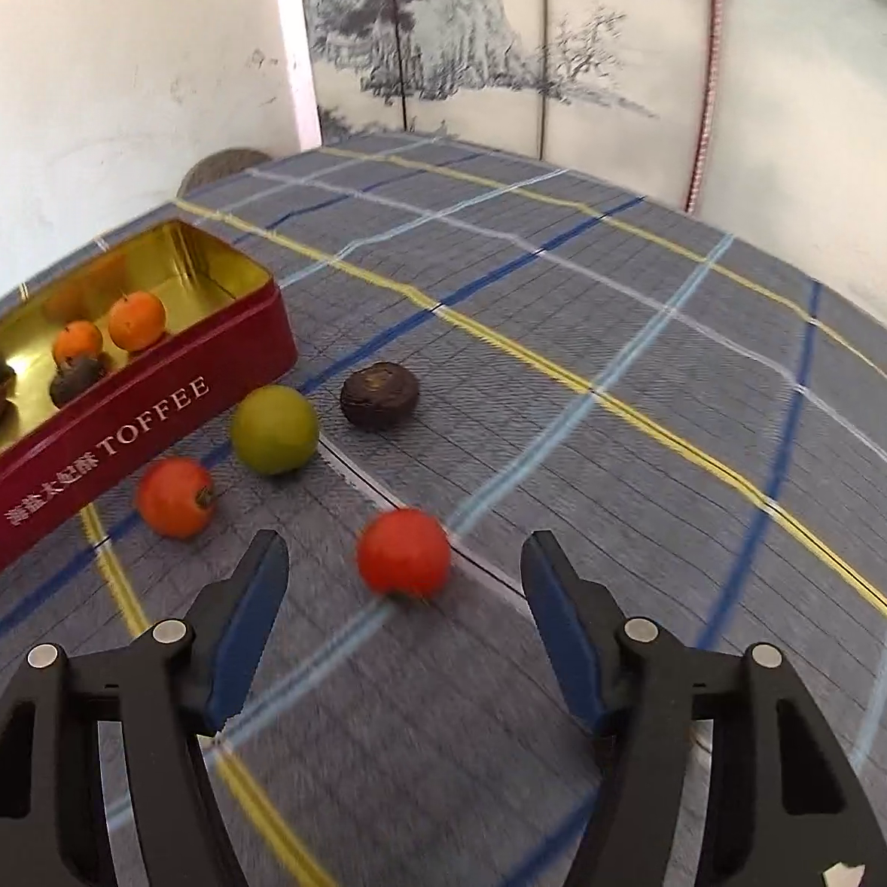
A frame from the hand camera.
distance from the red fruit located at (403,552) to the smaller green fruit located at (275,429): 7.0cm
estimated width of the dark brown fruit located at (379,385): 3.5cm
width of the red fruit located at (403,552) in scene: 3.0cm
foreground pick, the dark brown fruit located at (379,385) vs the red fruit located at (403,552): The red fruit
